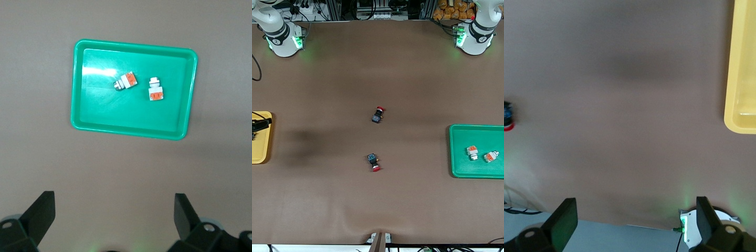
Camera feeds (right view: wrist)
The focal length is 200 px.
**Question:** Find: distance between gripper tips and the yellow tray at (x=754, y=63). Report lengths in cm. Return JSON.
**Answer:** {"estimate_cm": 28.4}

